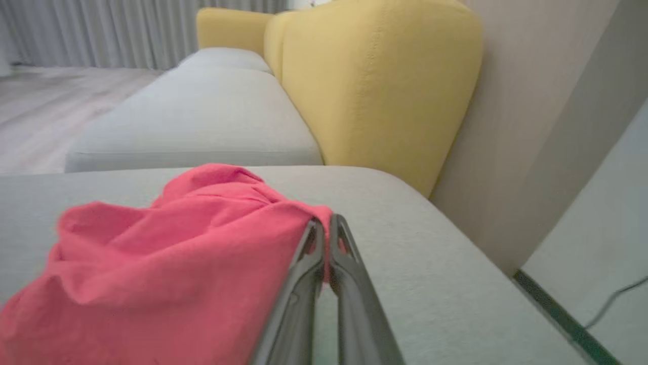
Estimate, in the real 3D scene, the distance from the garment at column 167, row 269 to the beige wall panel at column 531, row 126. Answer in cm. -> 62.7 centimeters
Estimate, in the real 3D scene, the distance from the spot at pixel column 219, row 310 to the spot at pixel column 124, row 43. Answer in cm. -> 386.5 centimeters
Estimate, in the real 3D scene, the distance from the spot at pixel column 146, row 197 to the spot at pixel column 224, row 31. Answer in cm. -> 259.5 centimeters
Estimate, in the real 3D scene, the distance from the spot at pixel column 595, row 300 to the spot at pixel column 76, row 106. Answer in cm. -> 272.4 centimeters
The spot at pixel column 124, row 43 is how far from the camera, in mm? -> 2700 millimeters
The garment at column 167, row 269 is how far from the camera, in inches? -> 4.3 inches
